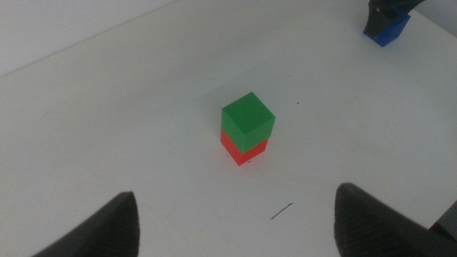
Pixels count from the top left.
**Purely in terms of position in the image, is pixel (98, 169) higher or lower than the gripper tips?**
Higher

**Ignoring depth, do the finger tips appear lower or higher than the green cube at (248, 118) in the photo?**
Lower

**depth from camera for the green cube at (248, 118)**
0.405 m

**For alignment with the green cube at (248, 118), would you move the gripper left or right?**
Right

